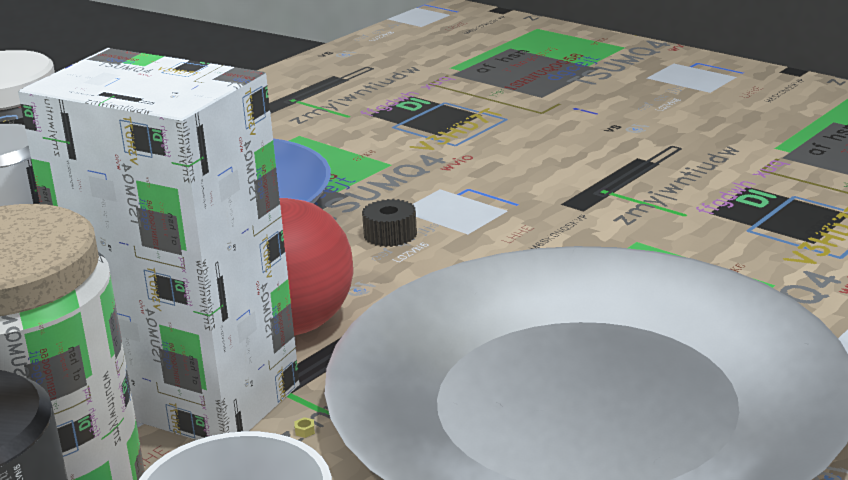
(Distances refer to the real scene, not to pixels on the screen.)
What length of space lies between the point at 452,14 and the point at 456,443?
690mm

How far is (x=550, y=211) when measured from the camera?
0.888 m

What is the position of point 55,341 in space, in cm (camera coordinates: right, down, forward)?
(-15.0, 4.1, 55.1)

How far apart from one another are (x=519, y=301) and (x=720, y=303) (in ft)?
0.365

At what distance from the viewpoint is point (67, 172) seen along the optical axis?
0.637m

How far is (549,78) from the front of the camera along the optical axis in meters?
1.108

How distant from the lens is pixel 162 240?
62.6cm

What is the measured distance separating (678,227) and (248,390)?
322mm

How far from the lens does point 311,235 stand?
728 mm

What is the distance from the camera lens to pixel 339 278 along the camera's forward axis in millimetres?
737

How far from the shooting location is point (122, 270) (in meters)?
0.648

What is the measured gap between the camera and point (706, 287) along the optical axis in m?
0.754

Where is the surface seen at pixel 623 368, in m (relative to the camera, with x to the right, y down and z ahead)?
(0.105, 0.067, 0.709)

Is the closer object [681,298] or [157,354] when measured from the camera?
[157,354]

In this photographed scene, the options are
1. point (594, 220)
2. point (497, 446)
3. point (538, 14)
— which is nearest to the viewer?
point (497, 446)

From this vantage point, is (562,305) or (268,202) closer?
(268,202)

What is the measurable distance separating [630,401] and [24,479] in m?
0.312
